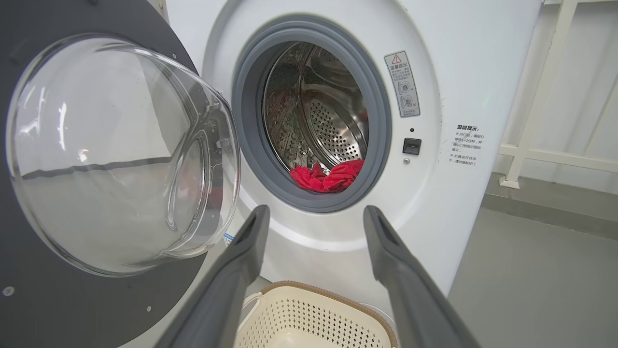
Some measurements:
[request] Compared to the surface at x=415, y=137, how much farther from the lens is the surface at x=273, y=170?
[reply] Approximately 0.231 m.
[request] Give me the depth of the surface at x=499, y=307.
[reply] The depth is 0.564 m.
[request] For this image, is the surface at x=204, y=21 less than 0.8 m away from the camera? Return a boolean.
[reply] True
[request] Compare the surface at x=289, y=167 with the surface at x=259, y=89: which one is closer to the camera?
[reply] The surface at x=259, y=89 is closer to the camera.
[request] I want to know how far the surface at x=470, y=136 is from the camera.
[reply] 0.269 m or so.
